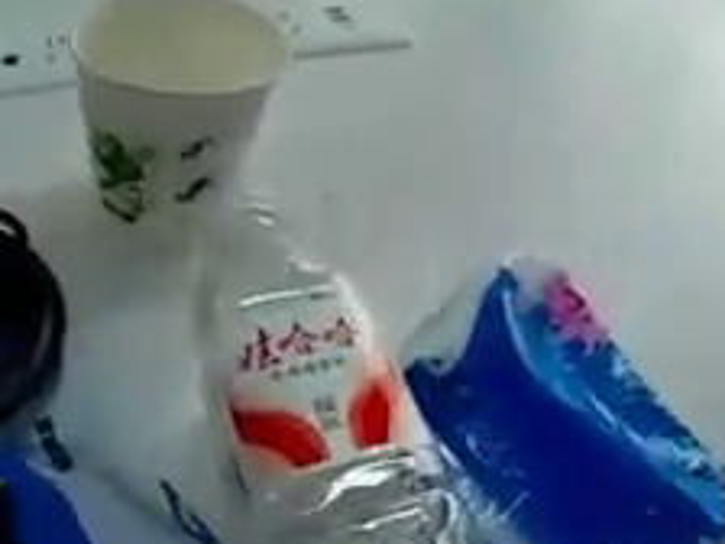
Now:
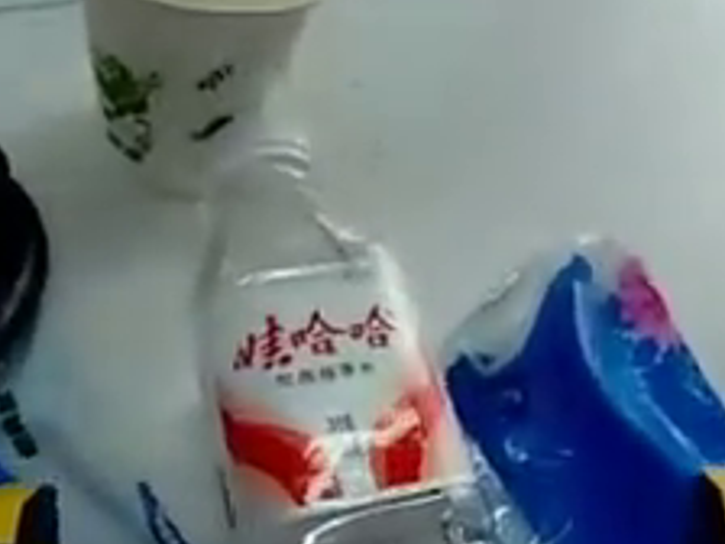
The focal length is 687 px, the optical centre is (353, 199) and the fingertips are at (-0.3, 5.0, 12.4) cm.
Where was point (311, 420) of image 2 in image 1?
[302, 404]
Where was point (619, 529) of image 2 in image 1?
[569, 497]
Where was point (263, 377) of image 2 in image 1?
[260, 375]
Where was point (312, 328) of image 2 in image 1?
[294, 336]
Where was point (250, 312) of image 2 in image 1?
[244, 326]
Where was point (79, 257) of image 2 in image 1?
[91, 306]
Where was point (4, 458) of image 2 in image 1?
[46, 472]
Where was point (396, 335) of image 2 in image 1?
[359, 337]
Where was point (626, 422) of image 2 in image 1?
[566, 407]
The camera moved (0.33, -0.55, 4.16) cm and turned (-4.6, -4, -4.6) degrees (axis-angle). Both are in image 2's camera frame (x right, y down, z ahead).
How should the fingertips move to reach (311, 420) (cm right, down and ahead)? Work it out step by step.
In image 1: (302, 404)
Lens distortion: small
With the camera's turn undone = (302, 404) rotated by (4.6, 4, 4.6) degrees = (337, 342)
Parallax in y = 342 − 420 = -78 px
Pixels from centre = 342 − 199 = 143 px
Depth = (focal length × move down − pixels from centre × move ahead) / parallax = (687 × (-0.55) − 143 × 4.16) / (-78) = (-377.85 − 594.88) / (-78) = -972.73 / (-78) = 12.5 cm
Right of the camera ≈ -0.8 cm
Down from the camera ≈ 4.2 cm
From the fingertips = (right, down, depth) − fingertips = (-0.8, 4.2, 12.5) − (-0.3, 5.0, 12.4) = (-0.5, -0.8, 0.1) cm
If I closed now, would that point be between the fingertips? yes
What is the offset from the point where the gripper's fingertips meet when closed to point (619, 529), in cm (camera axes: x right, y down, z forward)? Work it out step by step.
In image 1: (569, 497)
Lens distortion: too large to triangulate
Depth by eye ≈ 16.7 cm
Right of the camera ≈ 7.5 cm
Down from the camera ≈ 9.3 cm
From the fingertips = (right, down, depth) − fingertips = (7.5, 9.3, 16.7) − (-0.3, 5.0, 12.4) = (7.8, 4.3, 4.3) cm
If I closed now, would that point be between the fingertips? no
